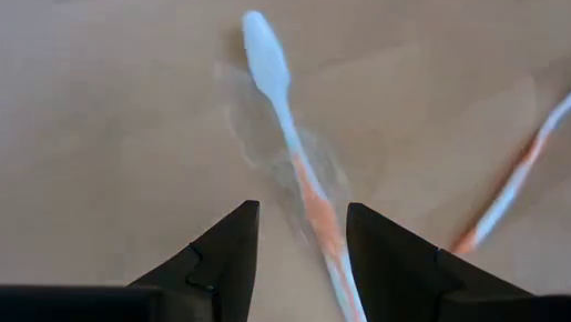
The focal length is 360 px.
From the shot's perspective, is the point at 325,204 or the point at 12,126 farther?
the point at 325,204

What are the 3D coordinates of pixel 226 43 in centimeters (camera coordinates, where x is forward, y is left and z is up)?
(13.9, 2.3, 4.6)

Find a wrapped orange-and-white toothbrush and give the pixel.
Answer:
[287, 133]

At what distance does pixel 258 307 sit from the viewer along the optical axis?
159 mm

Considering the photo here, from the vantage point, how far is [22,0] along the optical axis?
0.104 metres

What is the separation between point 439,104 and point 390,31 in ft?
0.176

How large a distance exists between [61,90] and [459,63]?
0.670 feet

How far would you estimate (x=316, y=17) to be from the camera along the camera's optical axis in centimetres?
15.9

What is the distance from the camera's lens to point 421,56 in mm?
196

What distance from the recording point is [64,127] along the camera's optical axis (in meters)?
0.113

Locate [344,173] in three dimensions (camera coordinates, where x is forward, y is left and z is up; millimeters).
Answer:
(176, -28, -6)

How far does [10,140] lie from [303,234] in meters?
0.119

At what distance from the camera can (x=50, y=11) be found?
0.355 ft

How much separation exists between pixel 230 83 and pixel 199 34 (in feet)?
0.071

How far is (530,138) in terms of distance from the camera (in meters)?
0.260

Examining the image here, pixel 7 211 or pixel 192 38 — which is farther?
pixel 192 38

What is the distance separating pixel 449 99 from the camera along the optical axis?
0.211 metres

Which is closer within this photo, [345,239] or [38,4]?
[38,4]
